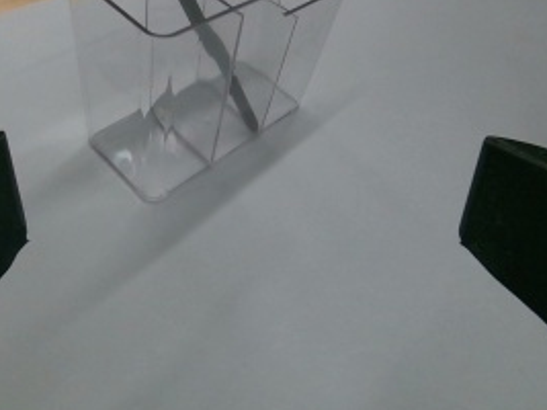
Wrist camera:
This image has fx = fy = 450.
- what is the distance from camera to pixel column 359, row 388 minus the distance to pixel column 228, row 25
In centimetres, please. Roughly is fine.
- 3 centimeters
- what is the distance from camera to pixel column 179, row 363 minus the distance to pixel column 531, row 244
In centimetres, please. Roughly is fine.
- 10 centimeters
